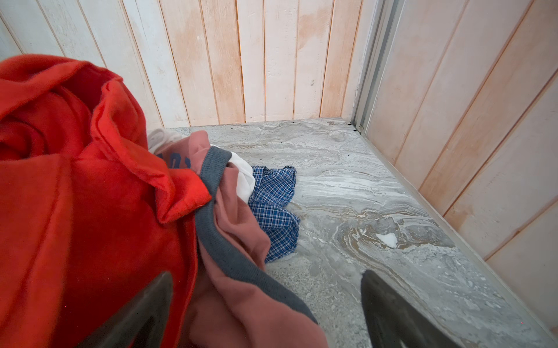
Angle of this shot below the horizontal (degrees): 38 deg
